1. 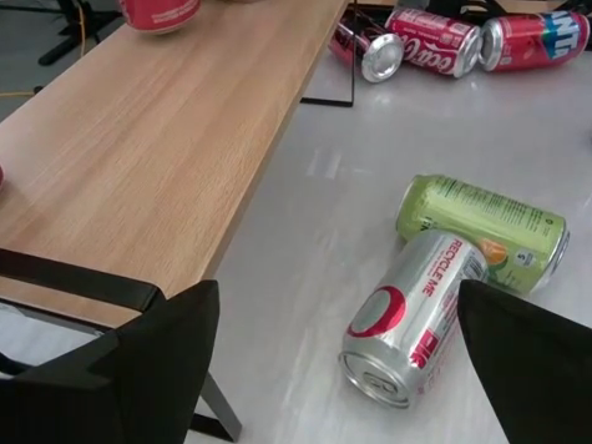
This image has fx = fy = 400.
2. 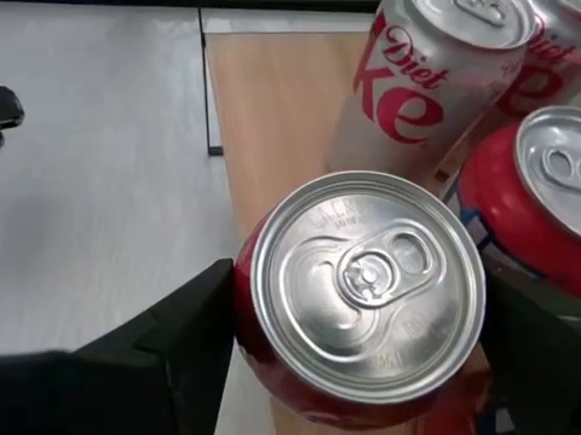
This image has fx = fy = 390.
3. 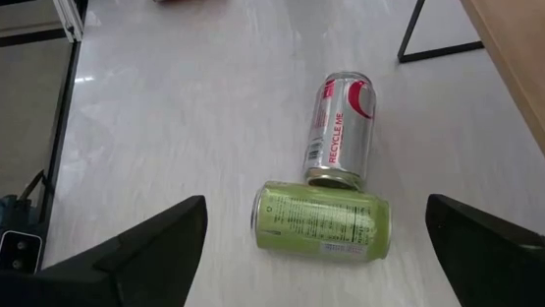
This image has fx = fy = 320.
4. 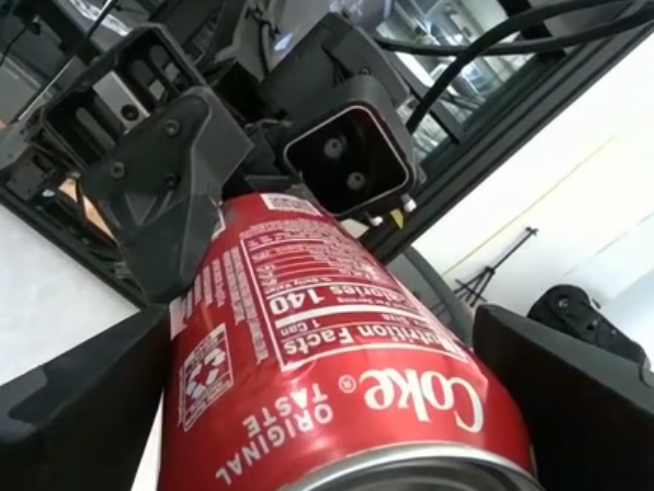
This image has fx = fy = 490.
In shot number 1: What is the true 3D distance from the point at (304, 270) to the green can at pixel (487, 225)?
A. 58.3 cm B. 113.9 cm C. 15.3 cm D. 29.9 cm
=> C
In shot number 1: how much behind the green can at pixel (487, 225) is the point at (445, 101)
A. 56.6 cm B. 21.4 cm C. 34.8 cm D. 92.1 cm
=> B
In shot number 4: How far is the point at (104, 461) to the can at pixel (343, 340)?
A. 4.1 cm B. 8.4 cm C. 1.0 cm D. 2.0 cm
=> A
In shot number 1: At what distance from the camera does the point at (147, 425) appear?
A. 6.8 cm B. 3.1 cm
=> A
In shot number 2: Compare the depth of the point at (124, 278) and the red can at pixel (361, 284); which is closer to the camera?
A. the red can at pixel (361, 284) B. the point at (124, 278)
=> A
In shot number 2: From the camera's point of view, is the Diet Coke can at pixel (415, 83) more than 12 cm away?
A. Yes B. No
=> A
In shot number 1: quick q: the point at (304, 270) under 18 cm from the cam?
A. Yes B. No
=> B
